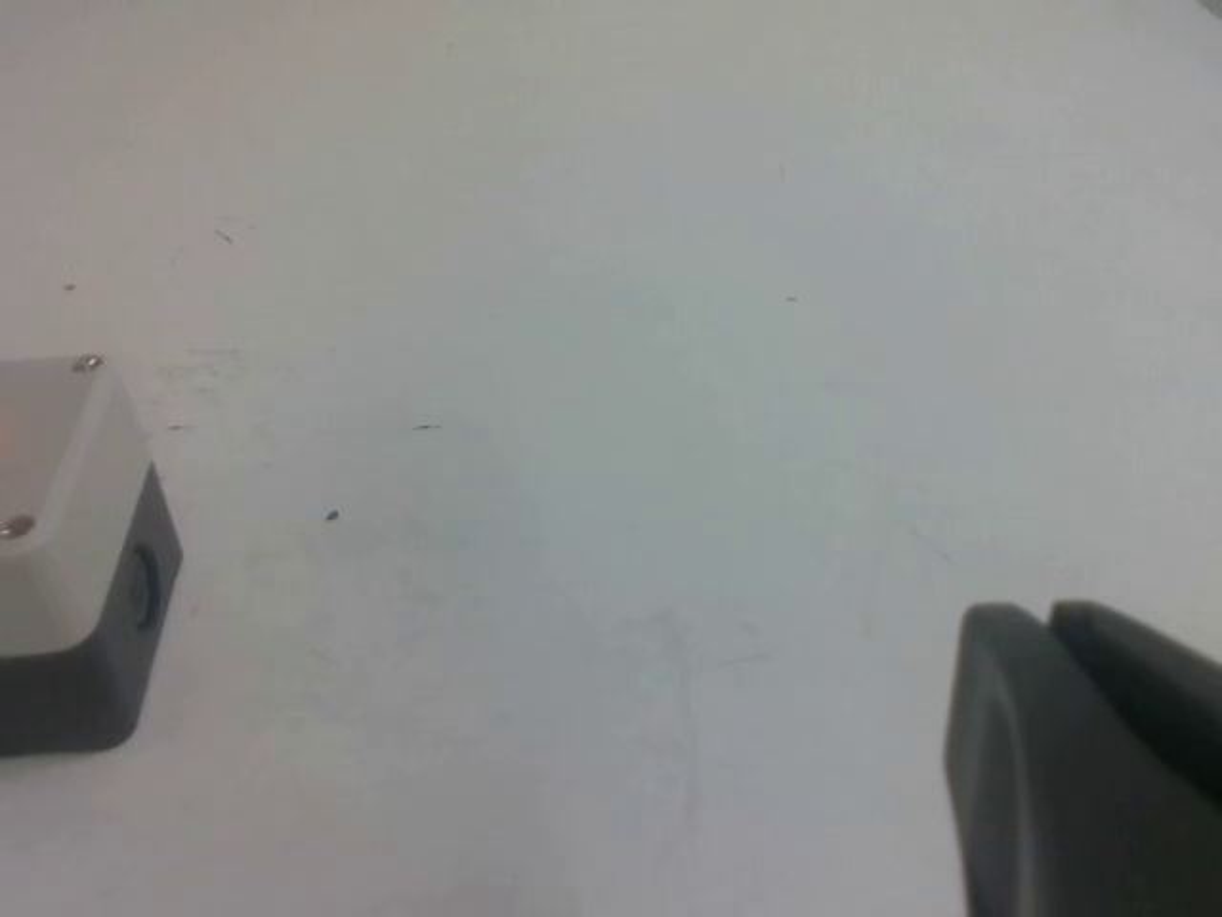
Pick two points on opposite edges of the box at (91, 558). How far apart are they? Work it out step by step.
Physical size ≈ 9.2 cm
Edge pixels: (91, 356), (91, 751)
Size in the image = 751 - 356 = 395 px
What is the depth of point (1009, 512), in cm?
32.6
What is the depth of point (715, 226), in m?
0.455
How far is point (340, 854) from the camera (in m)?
0.251
